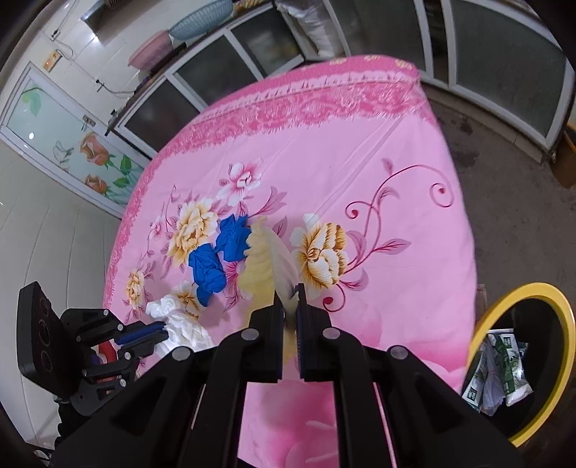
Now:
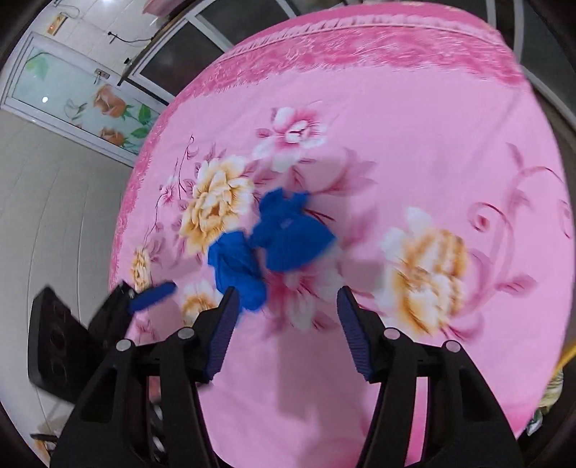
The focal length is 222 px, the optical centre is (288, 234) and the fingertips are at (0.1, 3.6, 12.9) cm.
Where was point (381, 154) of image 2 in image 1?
[290, 186]
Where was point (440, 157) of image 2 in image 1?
[327, 180]
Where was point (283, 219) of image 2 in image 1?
[233, 231]
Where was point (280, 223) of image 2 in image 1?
[231, 233]
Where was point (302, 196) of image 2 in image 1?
[245, 218]
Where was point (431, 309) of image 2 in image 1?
[326, 271]
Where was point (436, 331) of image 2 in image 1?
[332, 285]
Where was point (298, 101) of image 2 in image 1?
[246, 158]
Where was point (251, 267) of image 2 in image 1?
[217, 264]
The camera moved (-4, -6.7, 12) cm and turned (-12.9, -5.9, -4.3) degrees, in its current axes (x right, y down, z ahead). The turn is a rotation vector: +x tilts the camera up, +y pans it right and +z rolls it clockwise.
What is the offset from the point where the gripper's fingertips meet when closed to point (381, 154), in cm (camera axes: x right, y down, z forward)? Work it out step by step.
Match in image 1: (290, 186)
Lens distortion: too large to triangulate
Estimated depth ≈ 18.0 cm
Right of the camera ≈ 8.5 cm
Down from the camera ≈ -7.3 cm
From the fingertips = (right, down, depth) - fingertips = (8.5, -7.3, 18.0) - (0.1, 3.6, 12.9) = (8.4, -10.9, 5.1) cm
Between the fingers? no
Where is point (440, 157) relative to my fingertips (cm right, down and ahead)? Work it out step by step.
Match in image 1: (327, 180)
Lens distortion: too large to triangulate
Estimated depth ≈ 15.2 cm
Right of the camera ≈ 13.3 cm
Down from the camera ≈ -6.7 cm
From the fingertips = (right, down, depth) - fingertips = (13.3, -6.7, 15.2) - (0.1, 3.6, 12.9) = (13.2, -10.3, 2.3) cm
Between the fingers? no
